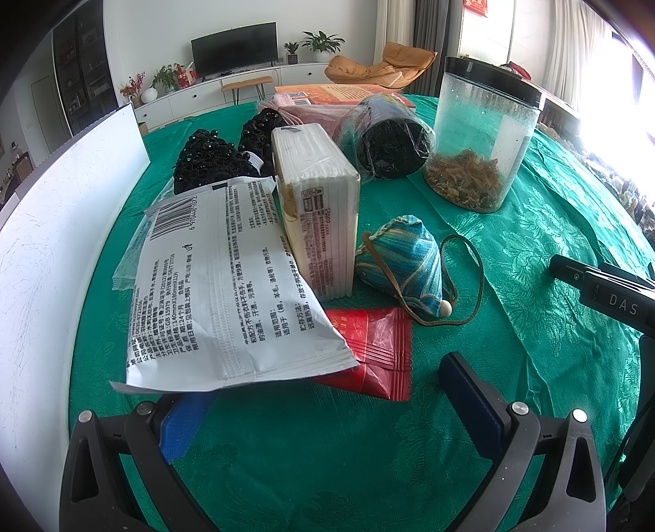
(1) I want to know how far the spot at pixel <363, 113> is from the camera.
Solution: I'd say 189 mm.
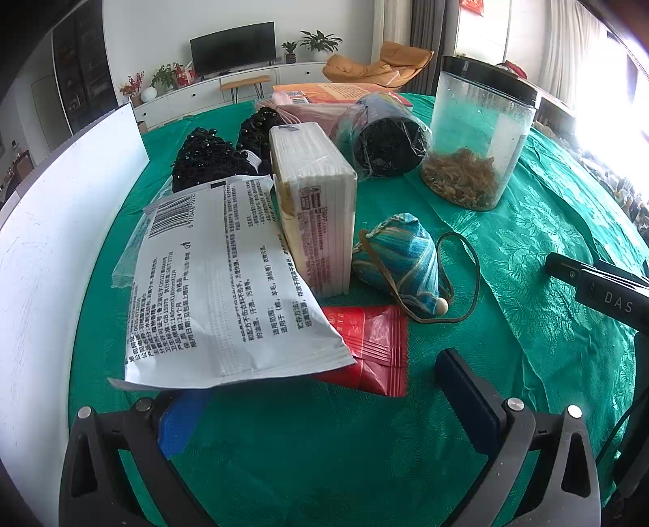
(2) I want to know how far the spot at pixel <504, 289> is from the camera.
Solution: I'd say 137 mm.
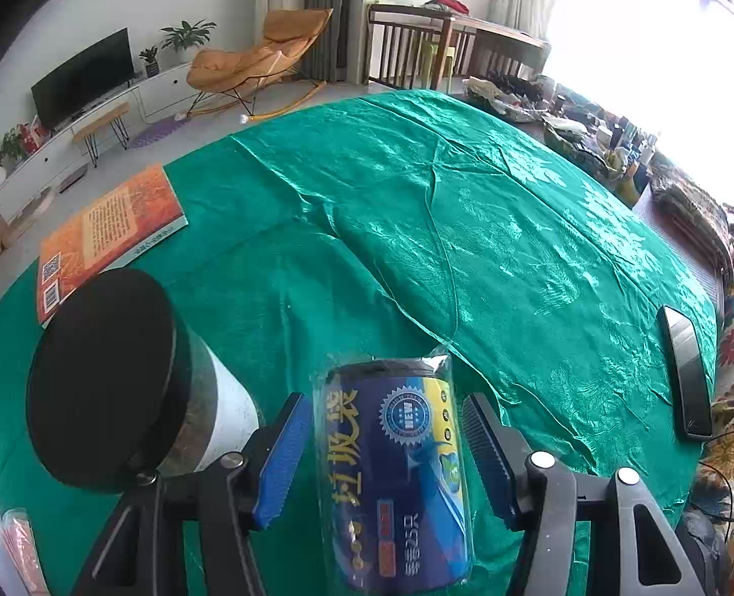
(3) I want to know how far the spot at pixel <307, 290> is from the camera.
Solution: I'd say 250 mm.
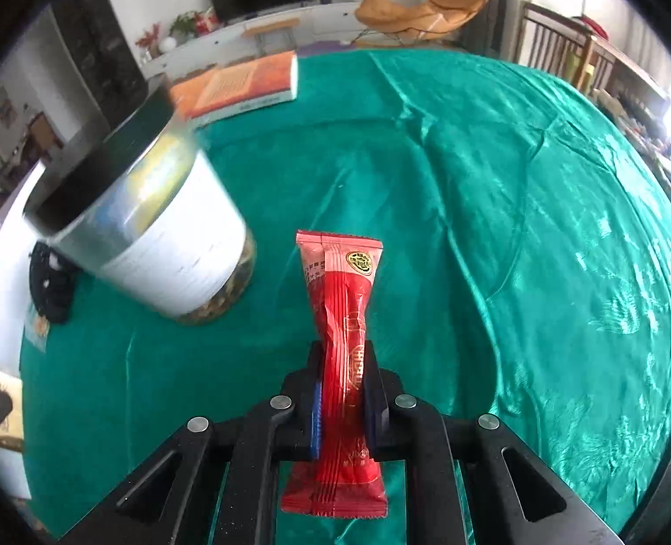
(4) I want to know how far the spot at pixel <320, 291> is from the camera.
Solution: I'd say 112 mm.
